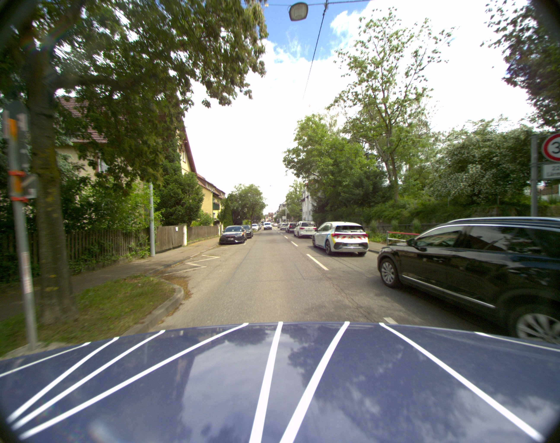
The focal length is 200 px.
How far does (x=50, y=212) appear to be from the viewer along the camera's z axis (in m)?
5.39

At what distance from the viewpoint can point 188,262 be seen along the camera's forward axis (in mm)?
8894

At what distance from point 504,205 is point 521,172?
1591mm

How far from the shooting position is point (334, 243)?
8373 millimetres

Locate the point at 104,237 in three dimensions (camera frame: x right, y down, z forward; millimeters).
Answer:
(-6260, 485, 6963)

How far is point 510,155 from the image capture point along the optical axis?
9.23m

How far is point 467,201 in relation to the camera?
1093 cm

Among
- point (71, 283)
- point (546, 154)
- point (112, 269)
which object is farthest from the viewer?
point (112, 269)

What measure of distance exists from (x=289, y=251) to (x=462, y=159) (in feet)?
33.7

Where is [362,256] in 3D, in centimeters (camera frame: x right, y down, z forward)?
(359, 144, 872)

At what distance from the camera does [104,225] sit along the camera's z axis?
24.6 feet

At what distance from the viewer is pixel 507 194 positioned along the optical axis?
909 cm

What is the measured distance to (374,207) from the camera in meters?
19.8

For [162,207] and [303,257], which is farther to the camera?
[162,207]

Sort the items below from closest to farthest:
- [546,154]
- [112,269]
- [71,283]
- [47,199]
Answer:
[546,154] → [47,199] → [71,283] → [112,269]

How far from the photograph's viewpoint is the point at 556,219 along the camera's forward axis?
9553mm

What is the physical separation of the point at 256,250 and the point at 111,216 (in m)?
6.82

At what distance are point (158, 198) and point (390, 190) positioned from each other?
20.5 m

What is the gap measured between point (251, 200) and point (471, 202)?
2515 cm

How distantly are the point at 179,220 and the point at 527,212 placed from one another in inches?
757

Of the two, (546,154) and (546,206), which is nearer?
(546,154)

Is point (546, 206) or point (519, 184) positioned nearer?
point (519, 184)

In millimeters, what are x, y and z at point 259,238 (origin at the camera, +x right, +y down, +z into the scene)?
(-2262, 1535, 20465)
